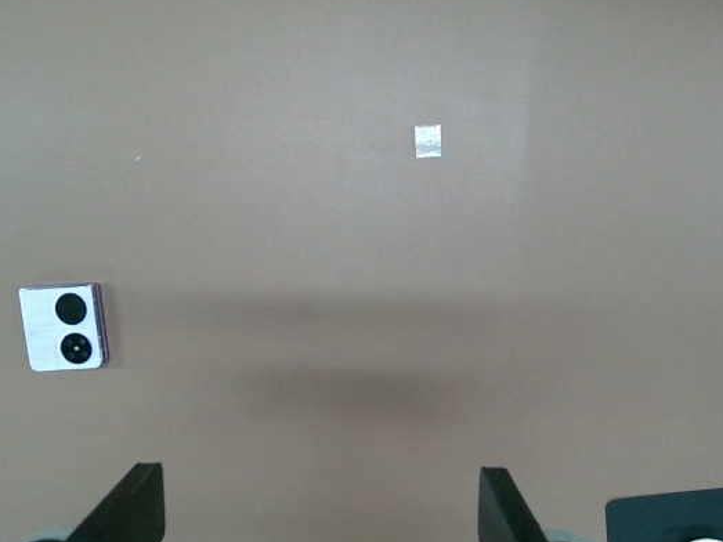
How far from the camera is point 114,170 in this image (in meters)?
0.52

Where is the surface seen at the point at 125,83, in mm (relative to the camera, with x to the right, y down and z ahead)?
(-224, -177, 504)

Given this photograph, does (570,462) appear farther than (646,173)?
Yes

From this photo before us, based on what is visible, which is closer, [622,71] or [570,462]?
[622,71]

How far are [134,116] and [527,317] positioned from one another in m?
0.42

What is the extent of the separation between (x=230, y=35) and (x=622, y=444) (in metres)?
0.56

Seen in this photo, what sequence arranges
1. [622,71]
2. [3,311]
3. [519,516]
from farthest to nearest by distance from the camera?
1. [3,311]
2. [622,71]
3. [519,516]

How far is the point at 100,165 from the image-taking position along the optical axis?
0.51m

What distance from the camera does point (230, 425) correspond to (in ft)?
1.79

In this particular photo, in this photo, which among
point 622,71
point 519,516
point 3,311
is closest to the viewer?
point 519,516

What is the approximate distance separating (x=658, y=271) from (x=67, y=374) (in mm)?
599

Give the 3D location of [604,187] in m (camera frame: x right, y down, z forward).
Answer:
(0.231, -0.079, 0.510)

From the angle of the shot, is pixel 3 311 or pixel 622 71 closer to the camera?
pixel 622 71

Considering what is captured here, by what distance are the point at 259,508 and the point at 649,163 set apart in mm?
519

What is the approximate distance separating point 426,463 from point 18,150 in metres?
0.51

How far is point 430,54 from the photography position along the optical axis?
0.50 metres

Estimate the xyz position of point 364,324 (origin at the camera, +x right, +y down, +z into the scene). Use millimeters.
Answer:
(3, 53, 530)

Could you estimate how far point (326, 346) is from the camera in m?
0.53

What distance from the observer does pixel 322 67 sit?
1.638ft

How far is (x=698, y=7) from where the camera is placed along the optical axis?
48.8 cm

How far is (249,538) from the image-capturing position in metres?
0.56

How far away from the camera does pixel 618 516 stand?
55.1 centimetres

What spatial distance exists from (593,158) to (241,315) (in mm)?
371
